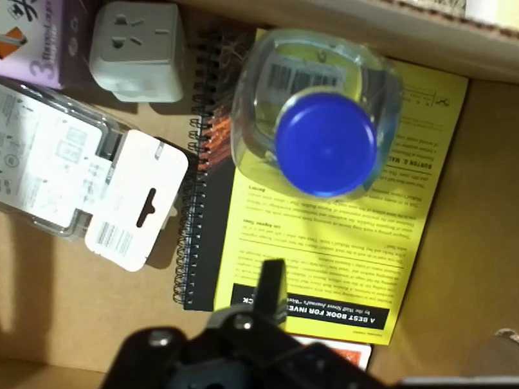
Q: is the blue cap near (327, 137) thinner than 6 cm across
Reply YES or NO.
A: YES
Q: Between the blue cap near (327, 137) and the yellow book near (346, 242), what's the distance (cm)? Round it. Use a full sentence.
A: The blue cap near (327, 137) and the yellow book near (346, 242) sit about 21 cm from each other.
